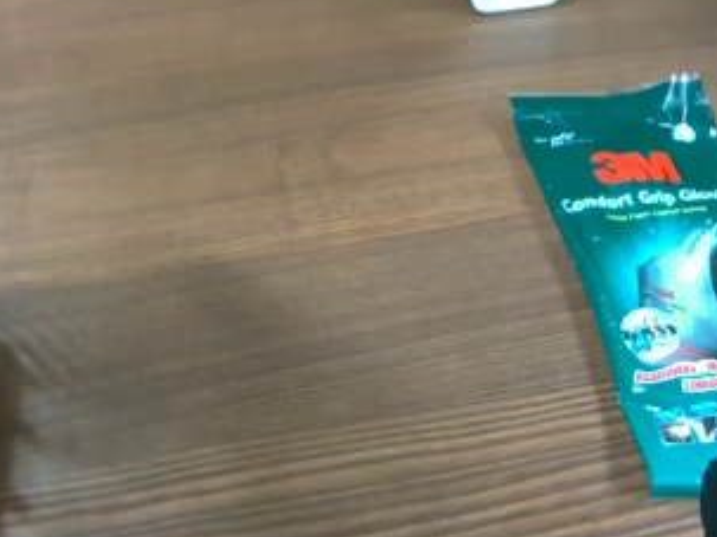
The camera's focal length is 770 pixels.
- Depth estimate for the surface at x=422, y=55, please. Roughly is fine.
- approx. 60 centimeters
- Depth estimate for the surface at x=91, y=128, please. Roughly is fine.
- approx. 54 centimeters
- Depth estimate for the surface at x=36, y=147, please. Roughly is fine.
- approx. 52 centimeters
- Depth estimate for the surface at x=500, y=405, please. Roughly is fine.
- approx. 40 centimeters
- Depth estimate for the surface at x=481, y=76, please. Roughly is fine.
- approx. 58 centimeters
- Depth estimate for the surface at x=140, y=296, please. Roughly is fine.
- approx. 44 centimeters
